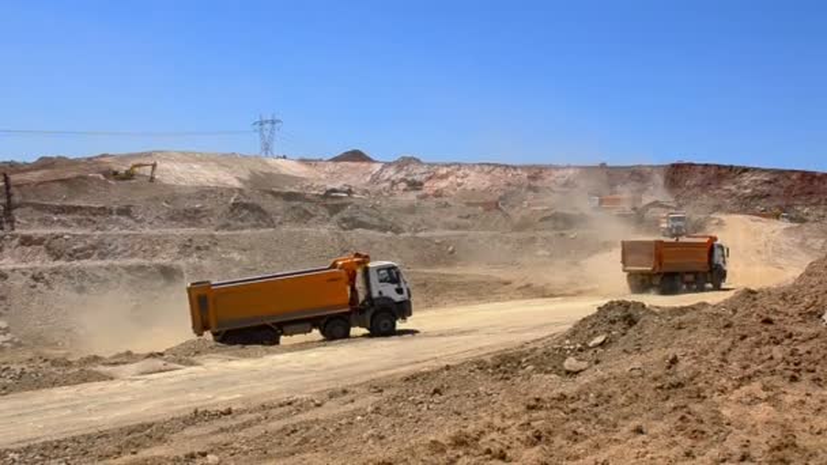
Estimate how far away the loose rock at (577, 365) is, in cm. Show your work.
Endpoints: (563, 361), (586, 369)
Physical size ≈ 30.8 cm
Apparent size = √((586 − 563)² + (369 − 361)²) = 24 px
Focal length ≈ 940 px
Distance = focal length × physical size / apparent size = 940 × 30.8 / 24 = 1206.3 cm
